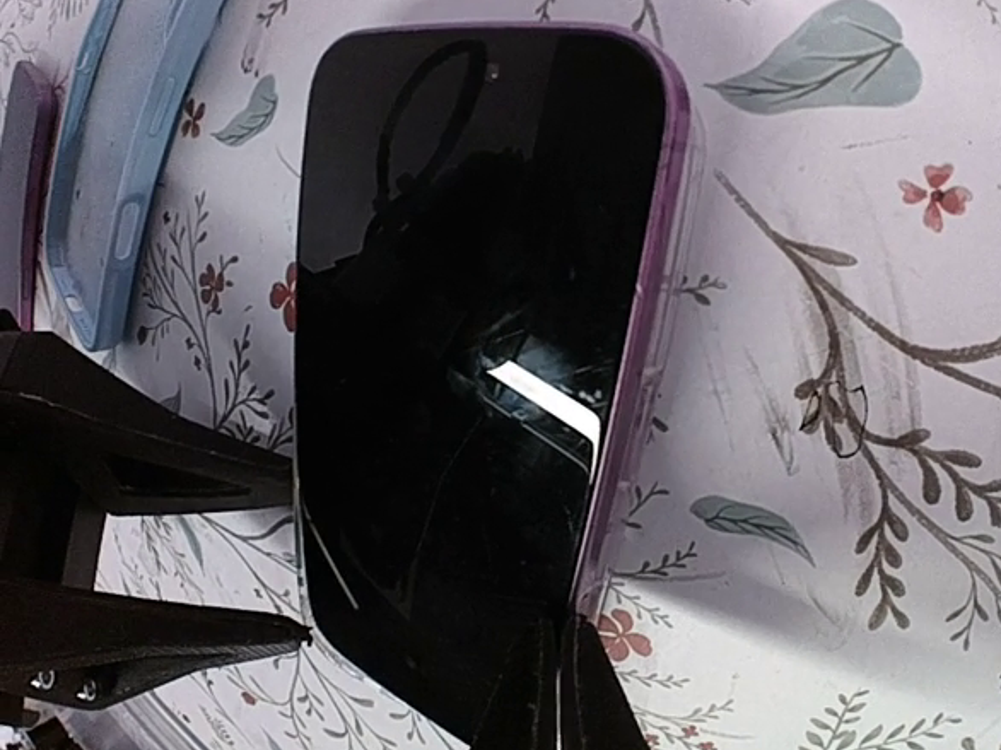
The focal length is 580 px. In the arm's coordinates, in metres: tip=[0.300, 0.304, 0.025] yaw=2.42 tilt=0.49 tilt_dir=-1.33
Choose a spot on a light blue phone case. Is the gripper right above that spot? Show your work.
Light blue phone case: at (158, 11)
Going straight down, the gripper lands at: (592, 595)
Error right in the image ≈ -0.138 m
Error up in the image ≈ 0.152 m
Image right, in the arm's axes = (cos(yaw), sin(yaw)) = (cos(2.42), sin(2.42)) = (-0.751, 0.661)
Image up, in the arm's axes = (-sin(yaw), cos(yaw)) = (-0.661, -0.751)
Move = error right × image right + error up × image up = -0.138 × (-0.751, 0.661) + 0.152 × (-0.661, -0.751) = (0.003, -0.205) m
New position = tip + move = (0.300, 0.304) + (0.003, -0.205) = (0.303, 0.099) m
Length of the move = √(0.003² + (-0.205)²) = 0.205 m
Lined up (within 0.02 m)? 0.205 ≥ 0.02, so no
